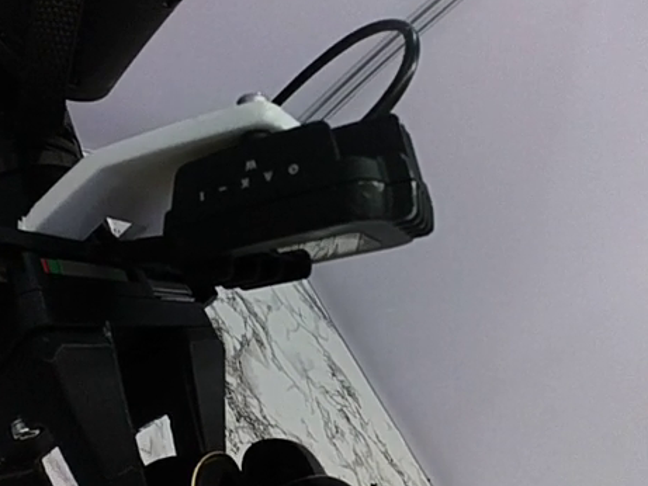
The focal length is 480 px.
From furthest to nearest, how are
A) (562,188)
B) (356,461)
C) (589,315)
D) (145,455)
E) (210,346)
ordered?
(562,188), (589,315), (356,461), (145,455), (210,346)

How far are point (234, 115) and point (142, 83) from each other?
0.636 meters

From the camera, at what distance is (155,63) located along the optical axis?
632mm

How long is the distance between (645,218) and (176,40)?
2.385 feet

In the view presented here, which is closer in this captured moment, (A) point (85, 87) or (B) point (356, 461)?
(A) point (85, 87)

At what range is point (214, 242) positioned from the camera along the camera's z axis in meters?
0.094

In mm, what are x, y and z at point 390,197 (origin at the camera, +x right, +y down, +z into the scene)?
(12, -8, 89)

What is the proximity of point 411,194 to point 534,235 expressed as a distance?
2.214 feet

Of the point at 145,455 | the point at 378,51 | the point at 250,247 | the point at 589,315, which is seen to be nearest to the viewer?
the point at 250,247

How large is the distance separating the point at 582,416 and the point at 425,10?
742 millimetres

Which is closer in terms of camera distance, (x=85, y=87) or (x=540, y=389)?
(x=85, y=87)

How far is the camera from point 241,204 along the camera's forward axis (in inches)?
3.56

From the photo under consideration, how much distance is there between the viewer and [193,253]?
0.317 ft

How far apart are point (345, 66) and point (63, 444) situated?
864 mm

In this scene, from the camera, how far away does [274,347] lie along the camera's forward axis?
640 mm

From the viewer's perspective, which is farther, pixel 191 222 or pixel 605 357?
pixel 605 357

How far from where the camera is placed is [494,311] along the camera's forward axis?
71.1cm

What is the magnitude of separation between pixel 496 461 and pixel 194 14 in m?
0.805

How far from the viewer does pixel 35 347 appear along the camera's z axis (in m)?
0.086

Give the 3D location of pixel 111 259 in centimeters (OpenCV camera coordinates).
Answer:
(-5.6, 0.4, 11.9)

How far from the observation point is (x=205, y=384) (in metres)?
0.131

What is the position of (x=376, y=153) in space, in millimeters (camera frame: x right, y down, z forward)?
(10, -17, 92)

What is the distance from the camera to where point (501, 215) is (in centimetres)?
72.2
